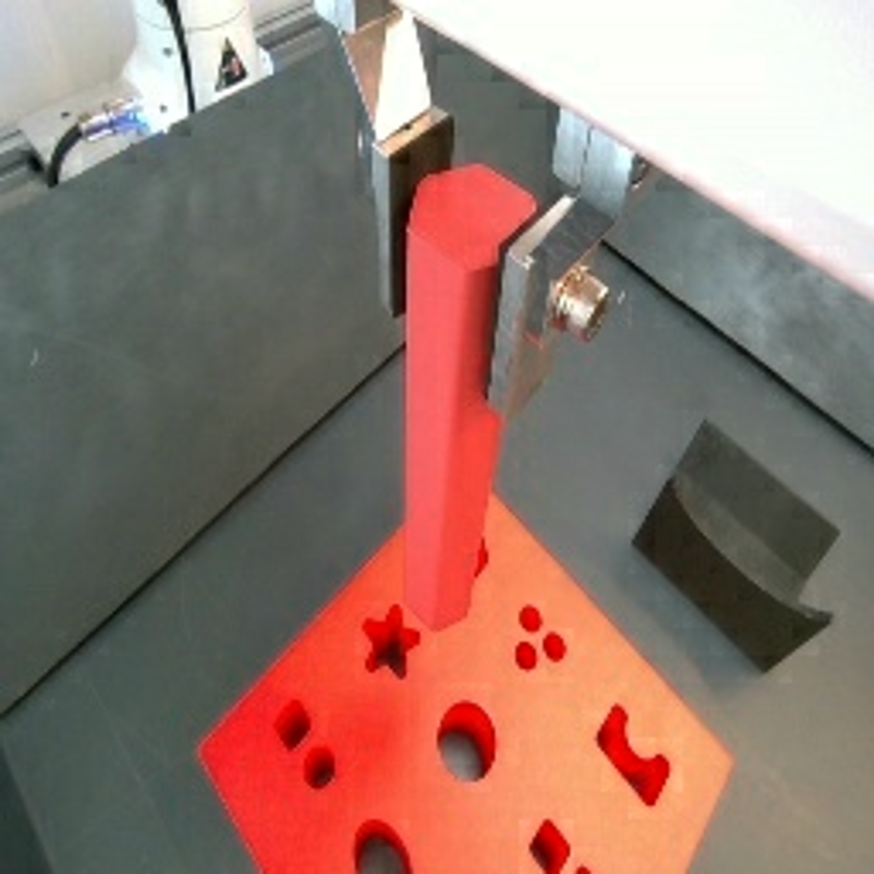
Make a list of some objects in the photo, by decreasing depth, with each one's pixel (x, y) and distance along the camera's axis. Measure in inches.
black curved block: [725, 530], 17.5 in
red board with holes: [530, 735], 12.6 in

